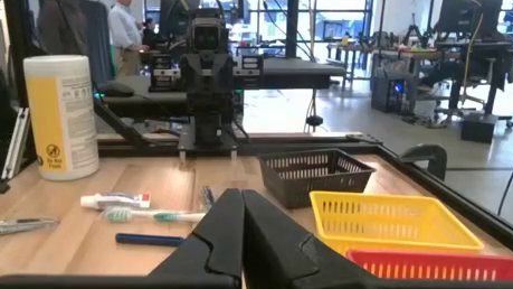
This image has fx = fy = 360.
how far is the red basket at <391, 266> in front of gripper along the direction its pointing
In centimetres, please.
17.5 centimetres from the fingertips.

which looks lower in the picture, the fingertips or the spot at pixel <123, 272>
In the picture, the spot at pixel <123, 272> appears lower than the fingertips.

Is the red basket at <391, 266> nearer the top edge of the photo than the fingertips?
No.

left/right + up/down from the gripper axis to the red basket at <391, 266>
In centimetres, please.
Move the gripper 15.5 centimetres to the right and 16.7 centimetres down.

